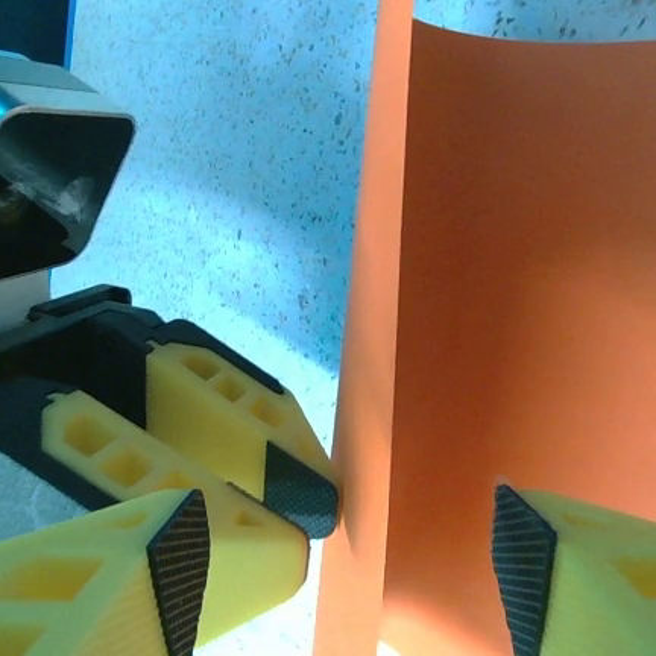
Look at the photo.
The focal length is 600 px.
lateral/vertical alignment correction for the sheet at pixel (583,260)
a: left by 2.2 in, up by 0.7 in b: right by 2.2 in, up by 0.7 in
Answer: b
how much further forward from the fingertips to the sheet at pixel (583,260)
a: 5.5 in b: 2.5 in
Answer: b
